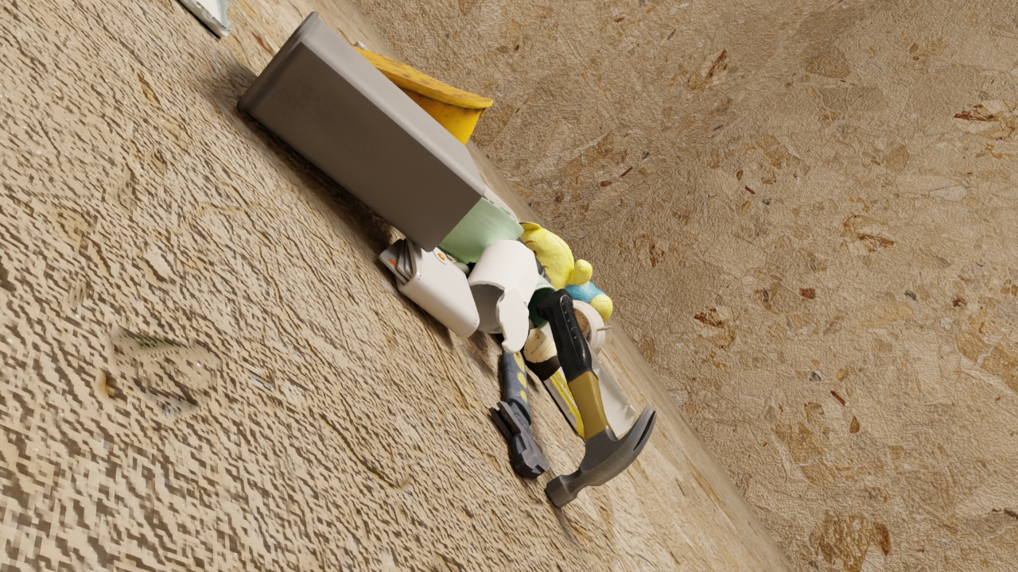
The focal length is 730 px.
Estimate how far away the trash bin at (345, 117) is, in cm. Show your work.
Edges: (273, 57), (462, 218)
Physical size across the view ≈ 25.3 cm
Size in the image = √((462 − 273)² + (218 − 57)²) = 248 px
Depth = focal length × physical size ÷ size in the image = 730 × 25.3 ÷ 248 = 74.5 cm
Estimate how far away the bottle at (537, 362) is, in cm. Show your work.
Edges: (496, 340), (552, 288)
Physical size across the view ≈ 9.5 cm
Size in the image = √((552 − 496)² + (340 − 288)²) = 76 px
Depth = focal length × physical size ÷ size in the image = 730 × 9.5 ÷ 76 = 91.2 cm
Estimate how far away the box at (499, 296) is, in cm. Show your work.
Edges: (525, 245), (502, 349)
Physical size across the view ≈ 12.1 cm
Size in the image = √((525 − 502)² + (349 − 245)²) = 107 px
Depth = focal length × physical size ÷ size in the image = 730 × 12.1 ÷ 107 = 82.6 cm
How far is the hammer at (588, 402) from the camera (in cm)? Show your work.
Edges: (563, 289), (569, 502)
Physical size across the view ≈ 23.0 cm
Size in the image = √((569 − 563)² + (502 − 289)²) = 213 px
Depth = focal length × physical size ÷ size in the image = 730 × 23.0 ÷ 213 = 78.8 cm
